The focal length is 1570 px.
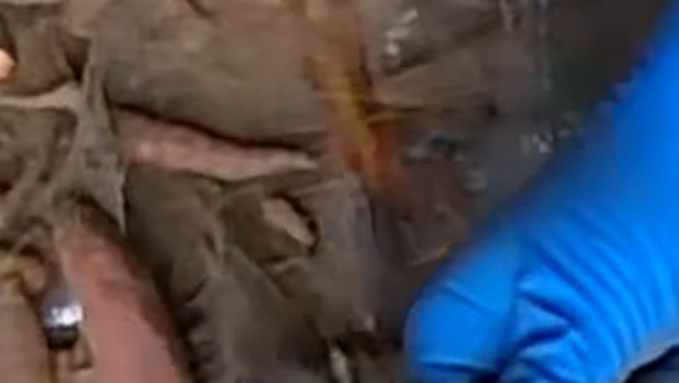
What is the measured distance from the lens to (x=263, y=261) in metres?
0.493

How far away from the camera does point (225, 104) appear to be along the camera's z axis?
20.37 inches

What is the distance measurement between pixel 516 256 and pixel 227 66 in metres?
0.209

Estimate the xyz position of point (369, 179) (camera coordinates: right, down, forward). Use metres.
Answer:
(0.009, -0.004, 0.494)

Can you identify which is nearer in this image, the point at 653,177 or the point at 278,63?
the point at 653,177

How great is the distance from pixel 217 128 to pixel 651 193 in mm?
203

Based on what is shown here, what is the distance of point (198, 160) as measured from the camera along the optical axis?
50.1 cm

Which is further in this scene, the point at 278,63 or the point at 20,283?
the point at 278,63

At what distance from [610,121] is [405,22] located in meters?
0.169

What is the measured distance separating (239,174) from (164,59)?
0.174 feet

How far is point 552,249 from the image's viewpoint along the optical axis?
33.7cm

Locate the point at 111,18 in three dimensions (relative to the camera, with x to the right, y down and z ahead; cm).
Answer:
(-7.6, -5.8, 52.7)

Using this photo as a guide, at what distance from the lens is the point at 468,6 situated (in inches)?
19.61

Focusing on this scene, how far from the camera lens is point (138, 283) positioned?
0.460m

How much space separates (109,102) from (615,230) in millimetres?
214

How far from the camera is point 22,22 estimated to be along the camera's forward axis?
53.1 centimetres

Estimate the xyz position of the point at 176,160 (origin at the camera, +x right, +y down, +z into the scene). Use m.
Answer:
(-0.052, -0.010, 0.501)

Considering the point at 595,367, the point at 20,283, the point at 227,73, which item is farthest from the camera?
the point at 227,73

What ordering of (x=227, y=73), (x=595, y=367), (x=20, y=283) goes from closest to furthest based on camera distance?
1. (x=595, y=367)
2. (x=20, y=283)
3. (x=227, y=73)

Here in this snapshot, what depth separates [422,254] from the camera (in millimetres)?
482

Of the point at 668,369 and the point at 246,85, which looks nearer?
the point at 668,369

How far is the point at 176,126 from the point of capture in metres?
0.501

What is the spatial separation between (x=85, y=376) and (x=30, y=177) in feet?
0.231
